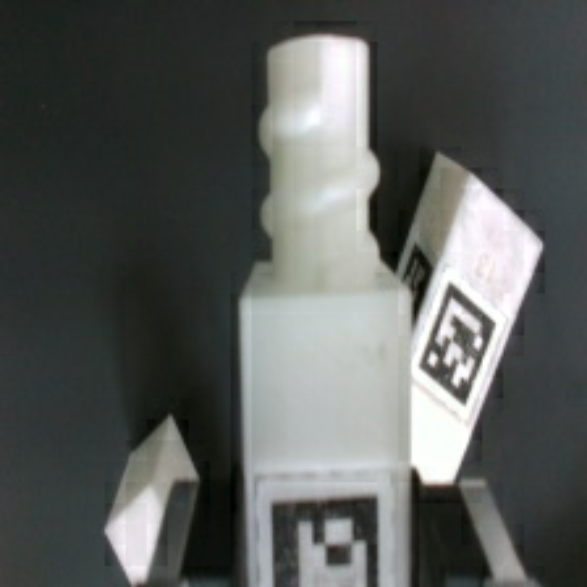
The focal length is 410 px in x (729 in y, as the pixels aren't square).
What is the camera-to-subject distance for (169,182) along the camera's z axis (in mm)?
159

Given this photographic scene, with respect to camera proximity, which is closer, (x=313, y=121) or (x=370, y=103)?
(x=313, y=121)

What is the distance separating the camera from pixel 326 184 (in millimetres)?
74

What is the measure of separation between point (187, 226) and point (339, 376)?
0.339ft

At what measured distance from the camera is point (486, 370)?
147 millimetres

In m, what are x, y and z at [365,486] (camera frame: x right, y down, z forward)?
(0.012, 0.020, 0.076)

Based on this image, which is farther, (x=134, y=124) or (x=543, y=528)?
(x=543, y=528)

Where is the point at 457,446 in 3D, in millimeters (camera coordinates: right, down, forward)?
(58, 32, 151)

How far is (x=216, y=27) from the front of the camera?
15.0cm

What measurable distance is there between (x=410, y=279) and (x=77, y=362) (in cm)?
13.3

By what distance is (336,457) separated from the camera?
0.247 ft

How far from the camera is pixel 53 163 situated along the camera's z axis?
0.508ft

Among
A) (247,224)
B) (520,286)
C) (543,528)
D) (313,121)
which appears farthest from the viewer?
(543,528)

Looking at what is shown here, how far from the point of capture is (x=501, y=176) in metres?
0.17

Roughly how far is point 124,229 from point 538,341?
0.17m

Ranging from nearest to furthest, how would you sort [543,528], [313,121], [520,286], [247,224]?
[313,121], [520,286], [247,224], [543,528]

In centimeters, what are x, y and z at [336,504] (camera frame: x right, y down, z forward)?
(0.7, 2.2, 7.6)

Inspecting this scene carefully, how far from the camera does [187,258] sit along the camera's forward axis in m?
0.16

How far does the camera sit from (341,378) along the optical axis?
75 millimetres

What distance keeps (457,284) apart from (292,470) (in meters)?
0.09

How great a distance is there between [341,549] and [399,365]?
22 mm

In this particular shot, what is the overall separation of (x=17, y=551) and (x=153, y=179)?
0.373ft

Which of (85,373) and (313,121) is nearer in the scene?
(313,121)
